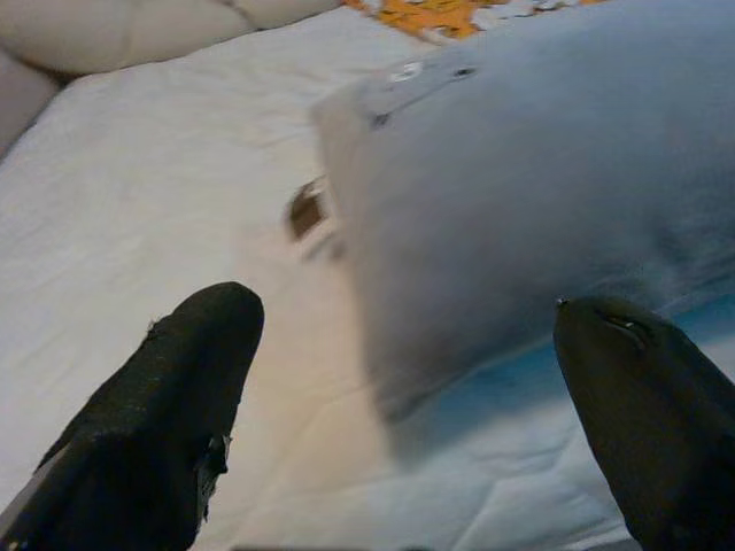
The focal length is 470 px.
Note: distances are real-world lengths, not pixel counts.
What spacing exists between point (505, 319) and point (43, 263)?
503 millimetres

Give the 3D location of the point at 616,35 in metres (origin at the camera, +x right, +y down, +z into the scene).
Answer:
(0.144, -0.144, 0.272)

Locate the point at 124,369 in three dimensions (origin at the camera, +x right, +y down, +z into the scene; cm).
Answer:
(-3.6, 1.3, 6.9)

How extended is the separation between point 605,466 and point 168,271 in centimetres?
43.9

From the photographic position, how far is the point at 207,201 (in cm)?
54.2

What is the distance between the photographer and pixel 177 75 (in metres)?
0.935

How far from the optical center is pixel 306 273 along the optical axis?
40.8 centimetres

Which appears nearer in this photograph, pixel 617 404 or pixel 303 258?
pixel 617 404

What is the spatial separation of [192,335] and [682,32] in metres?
0.316

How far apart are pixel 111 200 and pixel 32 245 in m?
0.100

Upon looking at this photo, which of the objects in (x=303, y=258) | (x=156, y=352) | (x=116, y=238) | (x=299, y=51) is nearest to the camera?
(x=156, y=352)

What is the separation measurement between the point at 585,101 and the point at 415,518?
251mm

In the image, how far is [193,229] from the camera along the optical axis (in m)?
0.502

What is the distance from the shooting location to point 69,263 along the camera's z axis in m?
0.495

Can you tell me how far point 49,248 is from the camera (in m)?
0.525

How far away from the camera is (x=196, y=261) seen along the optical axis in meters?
0.456

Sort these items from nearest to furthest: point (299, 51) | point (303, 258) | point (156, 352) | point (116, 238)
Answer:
point (156, 352) → point (303, 258) → point (116, 238) → point (299, 51)

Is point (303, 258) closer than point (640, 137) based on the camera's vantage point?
No

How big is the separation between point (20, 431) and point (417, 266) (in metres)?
0.316

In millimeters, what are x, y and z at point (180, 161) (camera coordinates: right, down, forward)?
(-258, -162, 639)

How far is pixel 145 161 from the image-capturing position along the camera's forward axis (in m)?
0.660

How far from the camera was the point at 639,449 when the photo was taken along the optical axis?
75mm
